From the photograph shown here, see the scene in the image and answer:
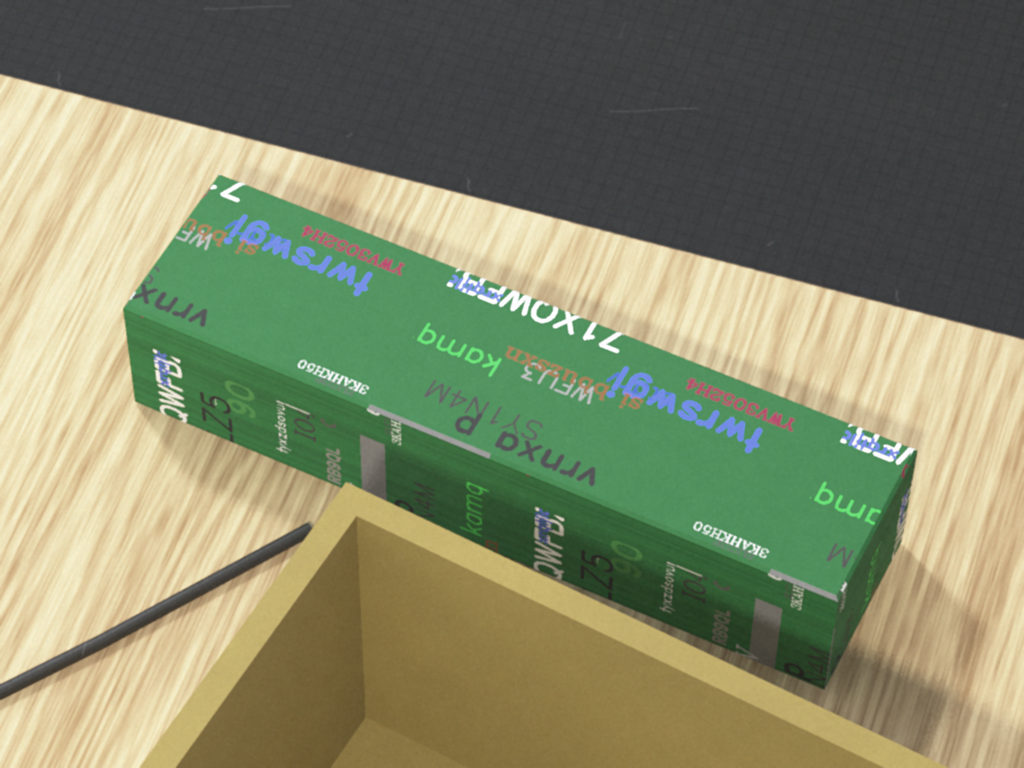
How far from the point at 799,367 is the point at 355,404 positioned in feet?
0.385

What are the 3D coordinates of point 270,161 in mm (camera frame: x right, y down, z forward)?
(-61, -56, 884)

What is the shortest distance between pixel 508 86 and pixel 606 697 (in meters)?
1.251

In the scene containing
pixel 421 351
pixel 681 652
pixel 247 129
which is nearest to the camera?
pixel 681 652

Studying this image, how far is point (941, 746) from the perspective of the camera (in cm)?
78.5

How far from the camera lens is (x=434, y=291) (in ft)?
2.664

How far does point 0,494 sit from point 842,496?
197 mm

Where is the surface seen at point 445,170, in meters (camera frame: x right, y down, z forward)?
(-0.036, -0.116, 1.915)

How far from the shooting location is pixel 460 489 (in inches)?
31.50

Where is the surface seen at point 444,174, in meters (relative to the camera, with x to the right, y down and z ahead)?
(-0.037, -0.114, 1.914)

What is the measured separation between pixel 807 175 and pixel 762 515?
115.4cm

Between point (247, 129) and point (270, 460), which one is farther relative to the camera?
point (247, 129)

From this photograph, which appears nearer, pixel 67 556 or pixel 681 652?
pixel 681 652

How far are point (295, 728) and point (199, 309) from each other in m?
0.114

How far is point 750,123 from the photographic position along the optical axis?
1.938m

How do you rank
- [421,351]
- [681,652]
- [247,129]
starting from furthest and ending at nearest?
[247,129]
[421,351]
[681,652]

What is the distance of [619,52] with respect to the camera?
1.968 metres

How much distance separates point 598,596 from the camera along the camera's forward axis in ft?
2.649

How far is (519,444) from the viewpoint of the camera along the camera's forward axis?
786 millimetres

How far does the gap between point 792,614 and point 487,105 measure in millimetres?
1189

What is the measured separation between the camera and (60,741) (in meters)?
0.783

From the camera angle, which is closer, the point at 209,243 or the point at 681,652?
the point at 681,652

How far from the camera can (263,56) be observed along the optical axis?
1964 millimetres
